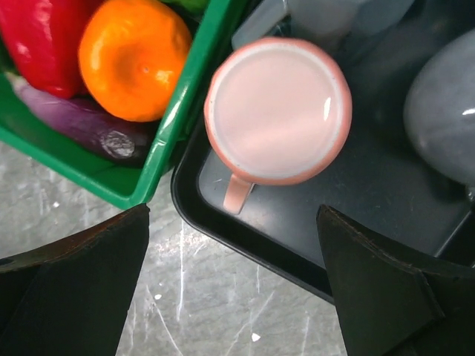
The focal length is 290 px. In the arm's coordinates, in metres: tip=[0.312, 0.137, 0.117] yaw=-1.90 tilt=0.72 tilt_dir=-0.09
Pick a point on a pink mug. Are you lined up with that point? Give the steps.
Pink mug: pixel (277, 105)
Where the gripper would land if lowered vertically: (247, 195)
Gap right in the picture ≈ 0.020 m
Gap up in the picture ≈ 0.053 m
Picture right, in the arm's axes = (cos(yaw), sin(yaw)) = (cos(-1.90), sin(-1.90)) = (-0.323, -0.946)
Picture up, in the arm's axes = (-sin(yaw), cos(yaw)) = (0.946, -0.323)
Move = gap right × picture right + gap up × picture up = 0.020 × (-0.323, -0.946) + 0.053 × (0.946, -0.323) = (0.044, -0.036) m
Target = tip + move = (0.312, 0.137) + (0.044, -0.036) = (0.356, 0.101) m
Length of the move = √(0.044² + (-0.036)²) = 0.057 m
Lined up (within 0.02 m)? 0.057 ≥ 0.02, so no
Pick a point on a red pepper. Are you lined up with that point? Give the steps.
Red pepper: pixel (41, 31)
Where the gripper would land if lowered vertically: (247, 195)
Gap right in the picture ≈ -0.142 m
Gap up in the picture ≈ 0.106 m
Picture right, in the arm's axes = (cos(yaw), sin(yaw)) = (cos(-1.90), sin(-1.90)) = (-0.323, -0.946)
Picture up, in the arm's axes = (-sin(yaw), cos(yaw)) = (0.946, -0.323)
Move = gap right × picture right + gap up × picture up = -0.142 × (-0.323, -0.946) + 0.106 × (0.946, -0.323) = (0.146, 0.100) m
Target = tip + move = (0.312, 0.137) + (0.146, 0.100) = (0.458, 0.237) m
Length of the move = √(0.146² + 0.100²) = 0.177 m
Lined up (within 0.02 m)? 0.177 ≥ 0.02, so no
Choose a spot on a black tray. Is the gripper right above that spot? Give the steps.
Black tray: pixel (378, 182)
Where the gripper would land if lowered vertically: (247, 195)
Gap right in the picture ≈ 0.094 m
Gap up in the picture ≈ -0.003 m
Picture right, in the arm's axes = (cos(yaw), sin(yaw)) = (cos(-1.90), sin(-1.90)) = (-0.323, -0.946)
Picture up, in the arm's axes = (-sin(yaw), cos(yaw)) = (0.946, -0.323)
Move = gap right × picture right + gap up × picture up = 0.094 × (-0.323, -0.946) + (-0.003) × (0.946, -0.323) = (-0.033, -0.088) m
Target = tip + move = (0.312, 0.137) + (-0.033, -0.088) = (0.279, 0.049) m
Length of the move = √((-0.033)² + (-0.088)²) = 0.094 m
Lined up (within 0.02 m)? 0.094 ≥ 0.02, so no
